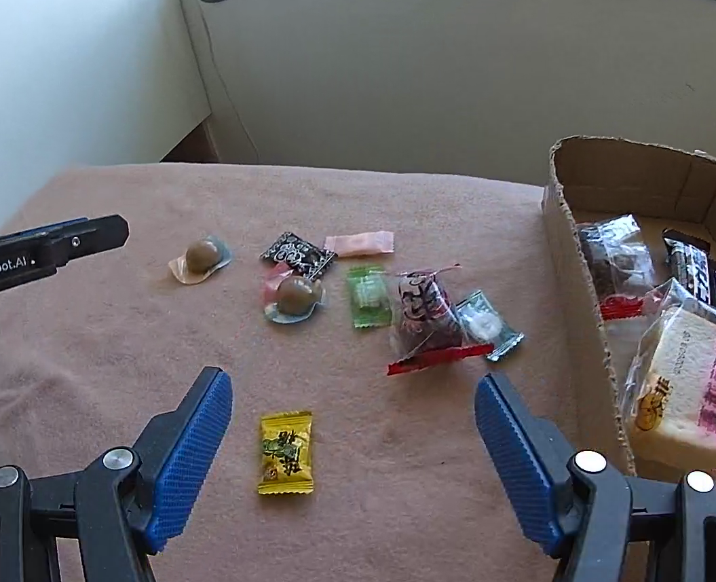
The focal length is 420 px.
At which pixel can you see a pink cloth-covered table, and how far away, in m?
(382, 553), 0.160 m

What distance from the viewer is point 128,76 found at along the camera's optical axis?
0.560 metres

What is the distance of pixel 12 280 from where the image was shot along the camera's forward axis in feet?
0.427

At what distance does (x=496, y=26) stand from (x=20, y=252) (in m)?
0.650

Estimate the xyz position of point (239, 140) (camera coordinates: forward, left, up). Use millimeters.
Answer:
(817, 250, 316)

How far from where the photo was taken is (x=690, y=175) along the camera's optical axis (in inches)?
9.34

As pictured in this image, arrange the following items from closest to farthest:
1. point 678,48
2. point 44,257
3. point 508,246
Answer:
1. point 44,257
2. point 508,246
3. point 678,48

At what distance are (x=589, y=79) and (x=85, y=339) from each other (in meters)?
0.731

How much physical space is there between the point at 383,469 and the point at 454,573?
0.062 metres

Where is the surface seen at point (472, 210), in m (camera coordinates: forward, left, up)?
(0.300, -0.085, 0.060)

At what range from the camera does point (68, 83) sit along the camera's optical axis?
44.9 centimetres

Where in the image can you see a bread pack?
(708, 403)

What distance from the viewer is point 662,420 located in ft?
0.461

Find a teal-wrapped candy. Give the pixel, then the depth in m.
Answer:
(487, 325), 0.231 m

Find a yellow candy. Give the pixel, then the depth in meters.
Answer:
(285, 452), 0.192 meters

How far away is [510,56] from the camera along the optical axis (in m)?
0.548

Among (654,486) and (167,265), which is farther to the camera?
(167,265)

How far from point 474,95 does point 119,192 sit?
54.8cm

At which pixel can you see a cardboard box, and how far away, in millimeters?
(579, 274), 182 millimeters

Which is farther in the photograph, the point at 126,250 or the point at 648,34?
the point at 648,34

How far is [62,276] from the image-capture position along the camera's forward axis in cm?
30.8

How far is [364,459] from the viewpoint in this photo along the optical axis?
0.193m
